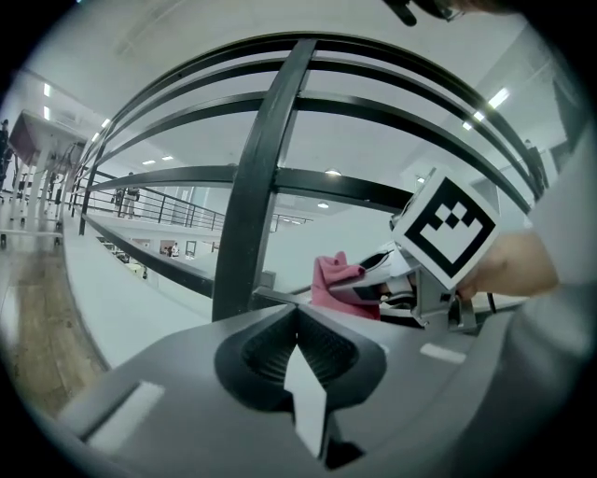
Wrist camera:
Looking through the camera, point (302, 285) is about 153 centimetres away.
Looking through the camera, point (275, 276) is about 158 centimetres away.
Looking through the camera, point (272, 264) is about 160 centimetres away.
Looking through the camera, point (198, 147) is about 330 centimetres away.
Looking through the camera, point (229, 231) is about 18 centimetres away.
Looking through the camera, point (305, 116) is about 257 centimetres away.
